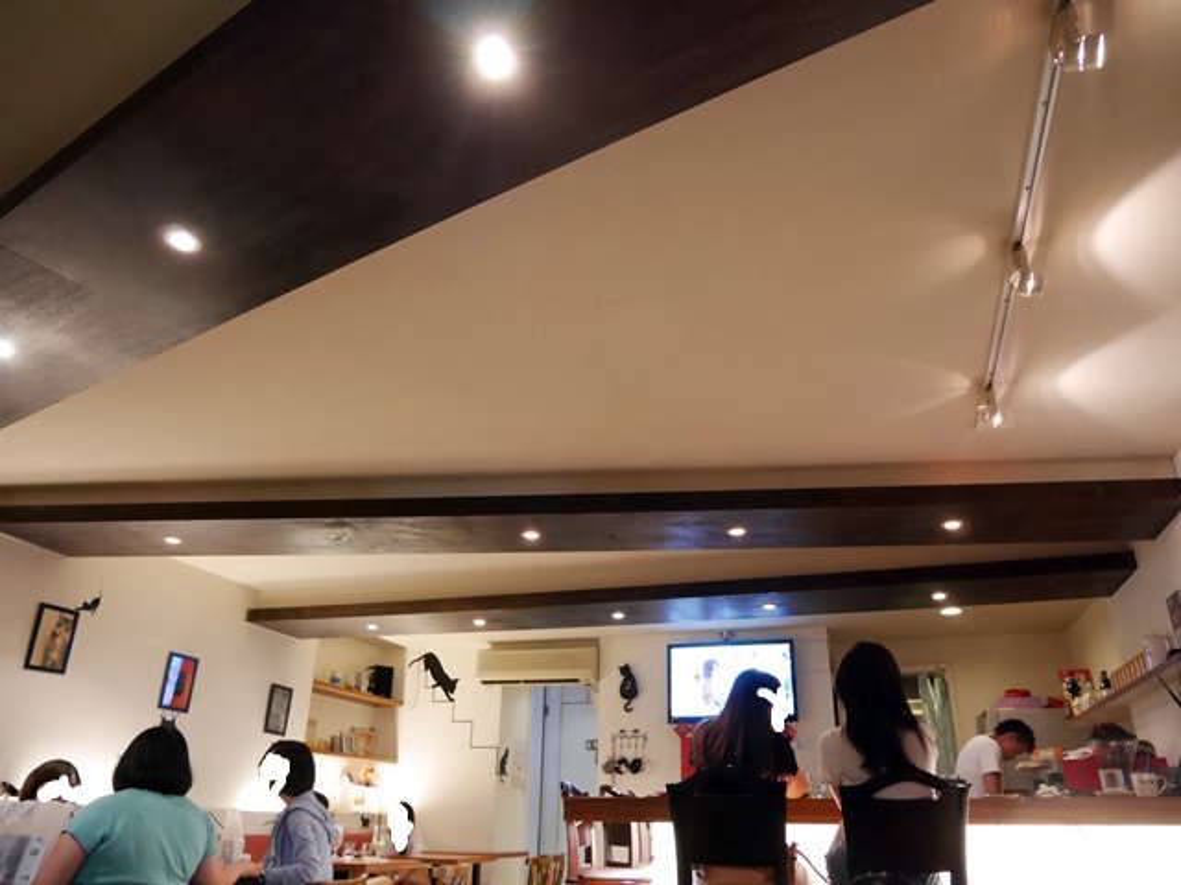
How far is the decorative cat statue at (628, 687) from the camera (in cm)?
654.2
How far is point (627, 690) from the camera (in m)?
6.522
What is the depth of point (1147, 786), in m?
3.010
